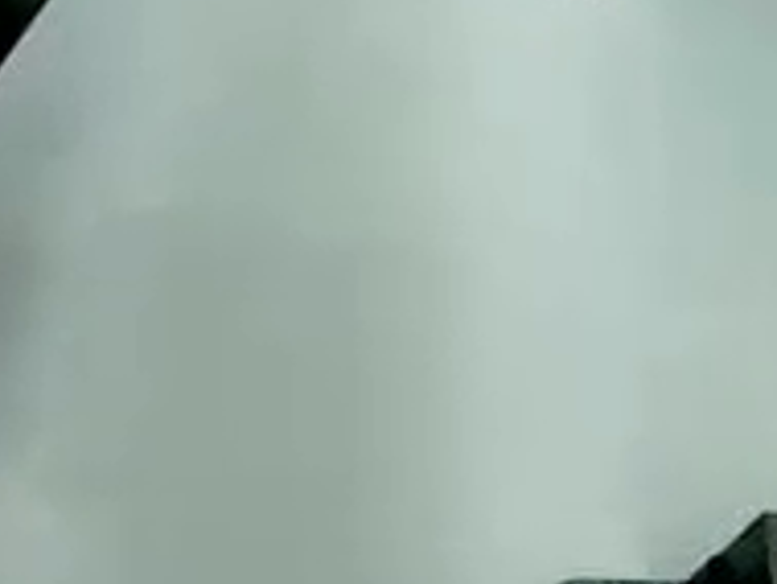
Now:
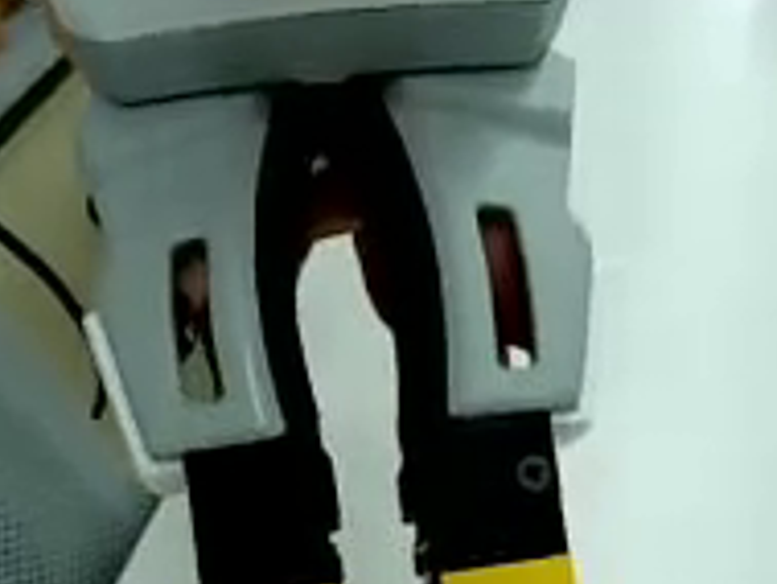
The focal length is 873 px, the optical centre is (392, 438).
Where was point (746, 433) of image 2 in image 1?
[533, 176]
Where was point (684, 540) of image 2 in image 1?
[477, 308]
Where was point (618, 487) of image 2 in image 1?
[371, 263]
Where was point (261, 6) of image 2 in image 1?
moved
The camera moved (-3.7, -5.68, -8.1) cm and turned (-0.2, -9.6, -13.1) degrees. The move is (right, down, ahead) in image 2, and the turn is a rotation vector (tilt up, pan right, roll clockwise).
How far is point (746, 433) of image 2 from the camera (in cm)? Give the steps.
Match in image 1: (533, 176)
Lens distortion: too large to triangulate
Depth ≈ 30.3 cm
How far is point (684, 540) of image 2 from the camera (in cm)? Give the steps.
Match in image 1: (477, 308)
Lens distortion: too large to triangulate
Depth ≈ 28.0 cm
